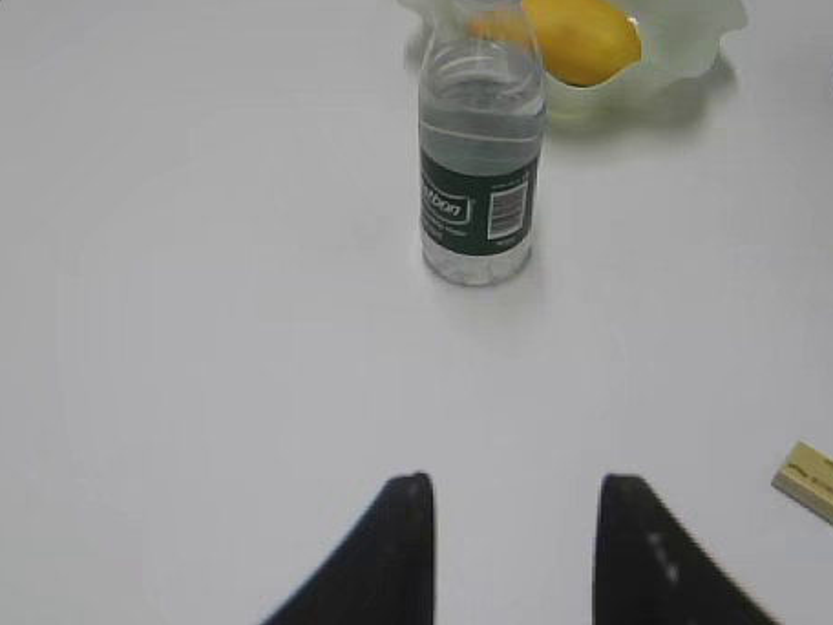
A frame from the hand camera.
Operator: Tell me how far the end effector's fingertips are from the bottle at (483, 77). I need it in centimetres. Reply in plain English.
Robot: About 29.4 cm straight-line.
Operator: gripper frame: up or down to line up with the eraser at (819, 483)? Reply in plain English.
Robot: Go down.
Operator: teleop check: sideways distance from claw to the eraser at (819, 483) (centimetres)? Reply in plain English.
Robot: My estimate is 13.7 cm to the right.
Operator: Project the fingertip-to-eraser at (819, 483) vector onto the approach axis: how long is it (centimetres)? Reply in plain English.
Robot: Around 23.8 cm to go.
